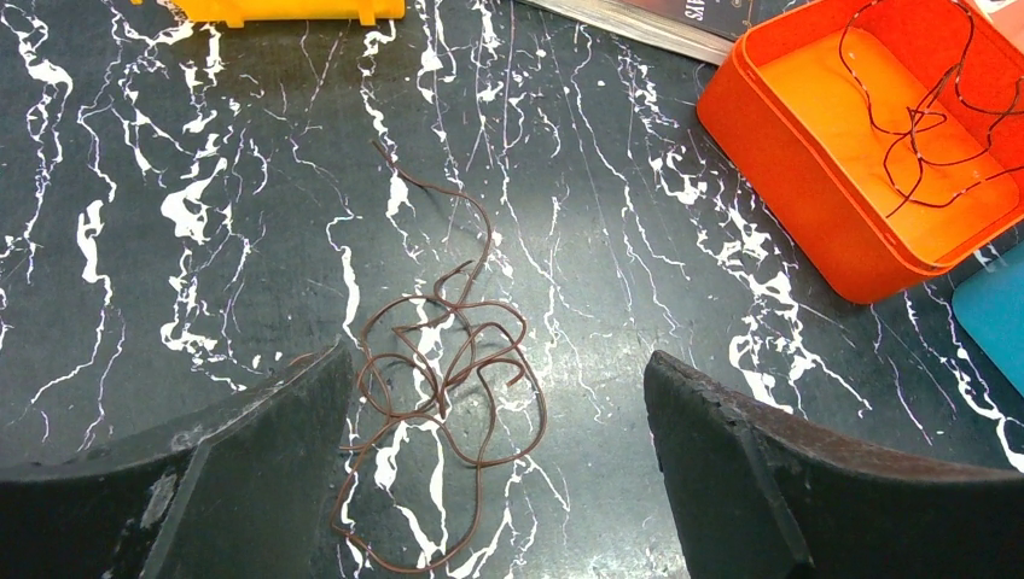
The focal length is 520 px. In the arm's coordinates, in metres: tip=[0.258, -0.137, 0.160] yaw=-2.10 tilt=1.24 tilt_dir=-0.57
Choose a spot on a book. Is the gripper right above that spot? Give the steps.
Book: pixel (691, 27)
Spot straight below the gripper: (468, 422)
Error right in the image ≈ 0.155 m
Error up in the image ≈ 0.280 m
Image right, in the arm's axes = (cos(yaw), sin(yaw)) = (cos(-2.10), sin(-2.10)) = (-0.505, -0.863)
Image up, in the arm's axes = (-sin(yaw), cos(yaw)) = (0.863, -0.505)
Move = error right * image right + error up * image up = 0.155 * (-0.505, -0.863) + 0.280 * (0.863, -0.505) = (0.163, -0.275) m
New position = tip + move = (0.258, -0.137) + (0.163, -0.275) = (0.421, -0.412) m
Distance to move = sqrt(0.163^2 + (-0.275)^2) = 0.320 m
Lined up (within 0.02 m)? 0.320 >= 0.02, so no
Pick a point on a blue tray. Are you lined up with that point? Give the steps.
Blue tray: pixel (990, 294)
Spot straight below the gripper: (468, 422)
Error right in the image ≈ 0.315 m
Error up in the image ≈ 0.074 m
Image right, in the arm's axes = (cos(yaw), sin(yaw)) = (cos(-2.10), sin(-2.10)) = (-0.505, -0.863)
Image up, in the arm's axes = (-sin(yaw), cos(yaw)) = (0.863, -0.505)
Move = error right * image right + error up * image up = 0.315 * (-0.505, -0.863) + 0.074 * (0.863, -0.505) = (-0.095, -0.309) m
New position = tip + move = (0.258, -0.137) + (-0.095, -0.309) = (0.163, -0.446) m
Distance to move = sqrt((-0.095)^2 + (-0.309)^2) = 0.323 m
Lined up (within 0.02 m)? 0.323 >= 0.02, so no
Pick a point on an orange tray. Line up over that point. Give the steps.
Orange tray: pixel (780, 105)
Spot straight below the gripper: (468, 422)
Error right in the image ≈ 0.178 m
Error up in the image ≈ 0.178 m
Image right, in the arm's axes = (cos(yaw), sin(yaw)) = (cos(-2.10), sin(-2.10)) = (-0.505, -0.863)
Image up, in the arm's axes = (-sin(yaw), cos(yaw)) = (0.863, -0.505)
Move = error right * image right + error up * image up = 0.178 * (-0.505, -0.863) + 0.178 * (0.863, -0.505) = (0.064, -0.244) m
New position = tip + move = (0.258, -0.137) + (0.064, -0.244) = (0.322, -0.381) m
Distance to move = sqrt(0.064^2 + (-0.244)^2) = 0.252 m
Already lined up (within 0.02 m)? 0.252 >= 0.02, so no
